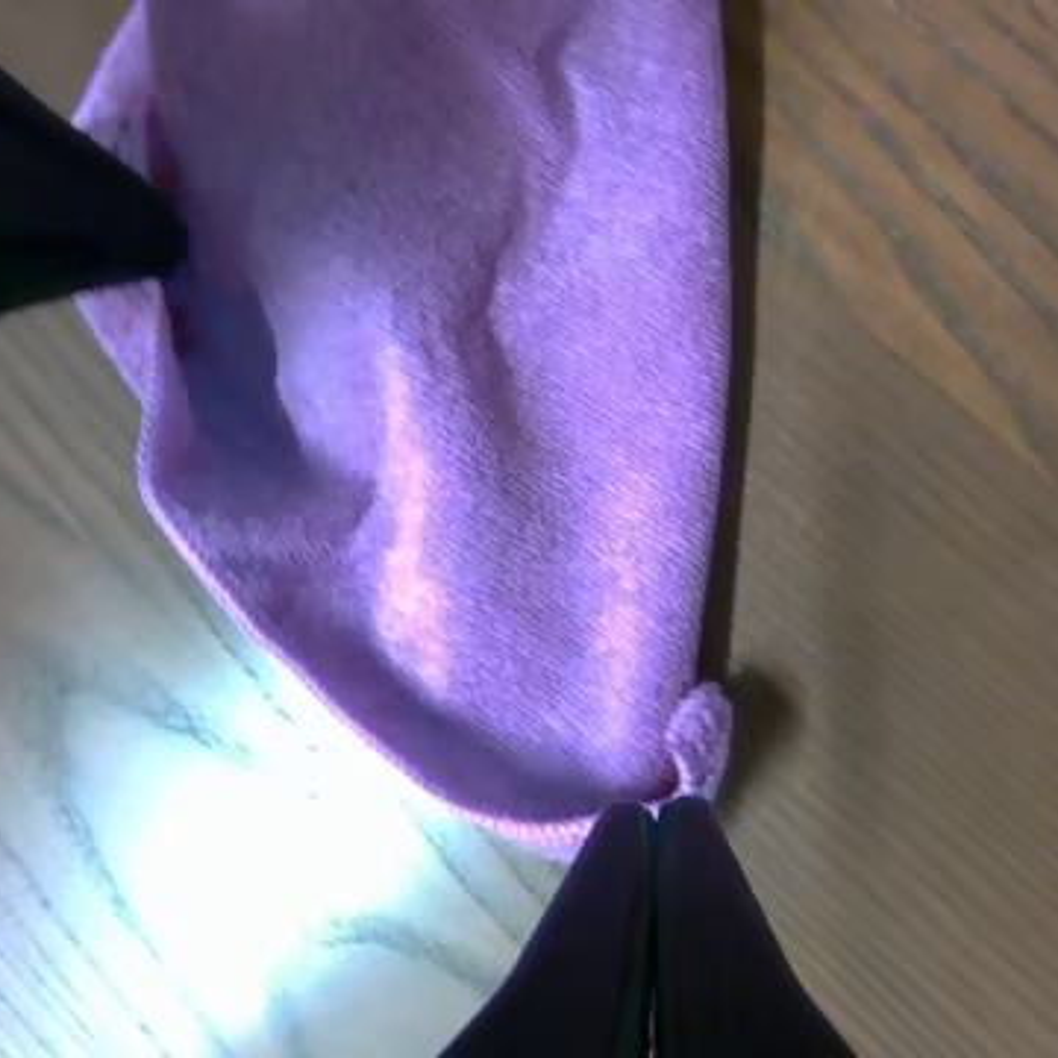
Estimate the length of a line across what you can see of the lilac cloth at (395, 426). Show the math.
Actual size ≈ 13.5 cm
Edges: (145, 426), (721, 426)
Size in pixels = 721 - 145 = 576 px
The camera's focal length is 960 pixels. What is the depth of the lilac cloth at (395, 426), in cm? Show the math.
Depth = focal length · actual size / size in pixels = 960 · 13.5 / 576 = 22.5 cm
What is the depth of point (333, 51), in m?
0.22
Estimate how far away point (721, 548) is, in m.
0.24
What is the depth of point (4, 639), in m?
0.26
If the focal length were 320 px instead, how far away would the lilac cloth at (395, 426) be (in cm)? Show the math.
Depth = focal length · actual size / size in pixels = 320 · 13.5 / 576 = 7.5 cm
